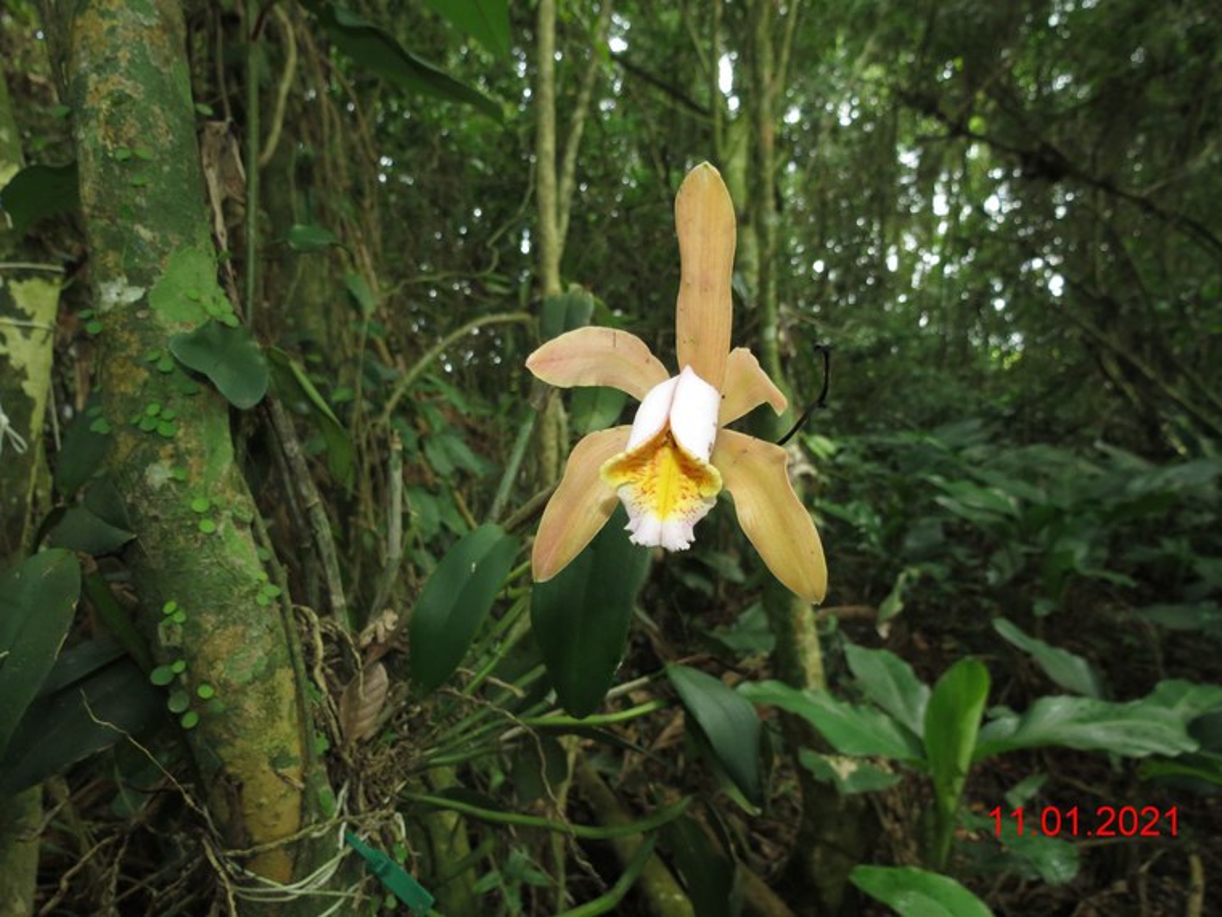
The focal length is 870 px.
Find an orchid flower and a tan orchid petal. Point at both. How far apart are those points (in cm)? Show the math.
Orchid flower: pixel (680, 423), depth ≈ 20.1 cm
Tan orchid petal: pixel (705, 274), depth ≈ 21.1 cm
Offset across the image ≈ 3.7 cm
Depth offset = 21.1 - 20.1 = 1.0 cm
Distance = √(offset across the image² + depth offset²) = √(3.7² + 1.0²) = 3.8 cm
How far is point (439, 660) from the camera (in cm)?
24.7
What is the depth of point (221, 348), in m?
0.250
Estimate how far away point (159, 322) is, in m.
0.248
